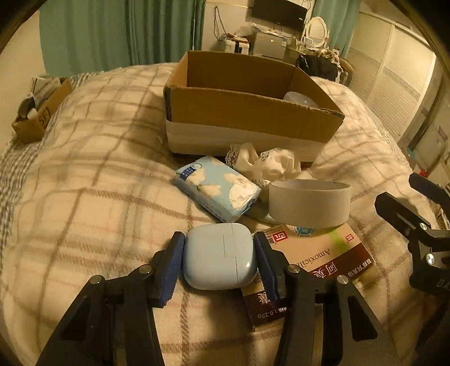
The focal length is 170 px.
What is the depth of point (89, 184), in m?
0.12
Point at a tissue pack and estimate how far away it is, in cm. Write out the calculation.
Location: (216, 187)
Edges: (185, 165), (247, 209)
Size in pixels = sqrt((247 - 185)^2 + (209 - 165)^2) = 76 px
Actual size ≈ 7.2 cm
Depth = focal length * actual size / size in pixels = 170 * 7.2 / 76 = 16.1 cm
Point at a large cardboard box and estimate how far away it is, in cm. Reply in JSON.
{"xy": [247, 113], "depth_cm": 15.9}
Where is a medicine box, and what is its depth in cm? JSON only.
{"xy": [323, 267], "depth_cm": 9.7}
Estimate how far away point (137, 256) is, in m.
0.09
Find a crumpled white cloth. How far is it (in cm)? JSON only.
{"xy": [267, 163], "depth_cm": 16.5}
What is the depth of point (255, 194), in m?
0.16
